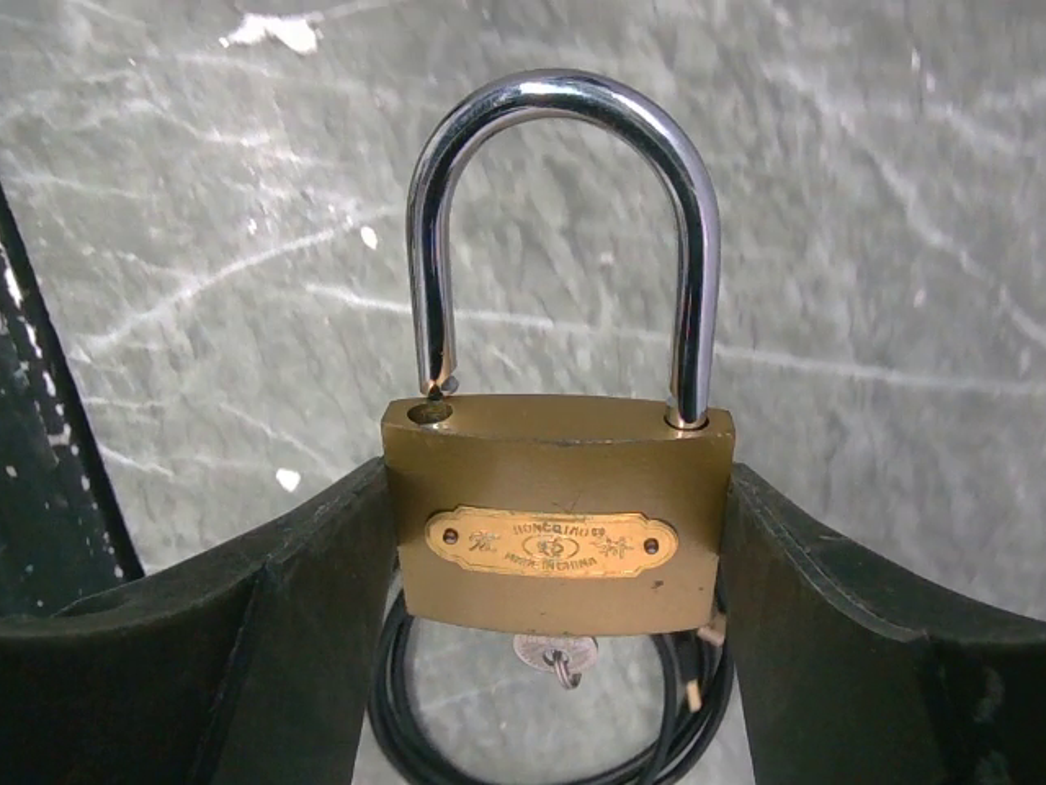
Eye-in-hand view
breadth of the brass padlock @ [561, 489]:
5.5 centimeters.
the brass padlock @ [561, 489] length estimate:
10.9 centimeters.
far object the silver shackle @ [536, 94] vs the brass padlock @ [561, 489]:
The brass padlock.
